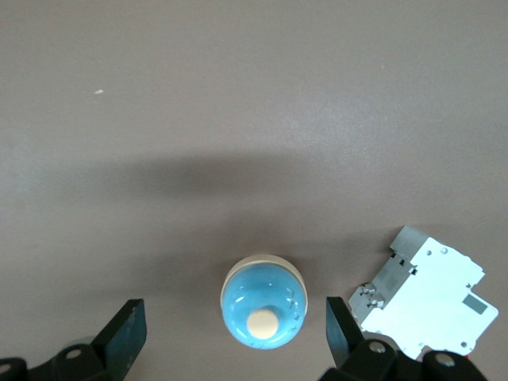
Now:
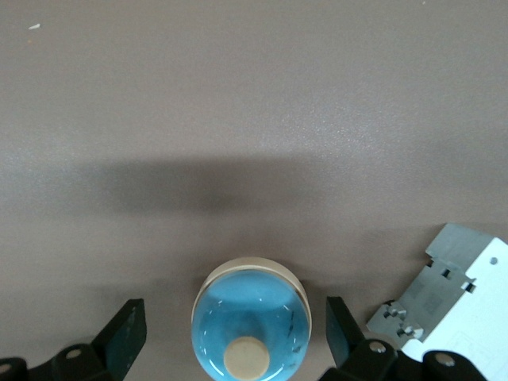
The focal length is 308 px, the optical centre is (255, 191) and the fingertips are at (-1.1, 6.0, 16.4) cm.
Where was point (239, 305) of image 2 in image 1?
[255, 288]
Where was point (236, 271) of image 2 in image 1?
[251, 265]
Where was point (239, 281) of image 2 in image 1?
[253, 272]
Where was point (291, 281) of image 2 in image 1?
[291, 270]
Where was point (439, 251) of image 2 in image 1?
[398, 246]
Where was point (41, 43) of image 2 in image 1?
[104, 102]
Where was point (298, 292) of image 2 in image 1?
[296, 278]
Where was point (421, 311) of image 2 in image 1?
[384, 289]
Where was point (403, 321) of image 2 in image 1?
[371, 297]
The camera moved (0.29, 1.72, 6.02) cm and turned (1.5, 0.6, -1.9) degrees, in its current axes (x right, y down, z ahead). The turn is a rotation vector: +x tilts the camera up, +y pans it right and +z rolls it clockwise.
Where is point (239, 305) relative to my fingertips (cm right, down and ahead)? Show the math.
In image 1: (255, 288)
Lens distortion: small
Without the rotation = (255, 288) rotated by (-1.5, -0.6, 1.9) degrees = (248, 297)
Disparity in x = 248 - 239 = 9 px, too small to triangulate
Depth ≈ 14.0 cm
Right of the camera = (x - centre x) · depth / focal length = (239 - 255) · 14.0 / 308 = -0.7 cm
Down from the camera = (y - centre y) · depth / focal length = (305 - 191) · 14.0 / 308 = 5.2 cm
Offset = (right, down, depth) - fingertips = (-0.7, 5.2, 14.0) - (-1.1, 6.0, 16.4) = (0.4, -0.8, -2.4) cm
Would the fingertips close on that exact spot? maybe
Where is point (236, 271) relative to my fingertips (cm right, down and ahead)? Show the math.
In image 1: (251, 265)
Lens distortion: small, but there's too little parallax to triangulate reliably
Depth ≈ 15.7 cm
Right of the camera = (x - centre x) · depth / focal length = (236 - 255) · 15.7 / 308 = -1.0 cm
Down from the camera = (y - centre y) · depth / focal length = (271 - 191) · 15.7 / 308 = 4.1 cm
Offset = (right, down, depth) - fingertips = (-1.0, 4.1, 15.7) - (-1.1, 6.0, 16.4) = (0.1, -1.9, -0.7) cm
Would the fingertips close on that exact spot? no
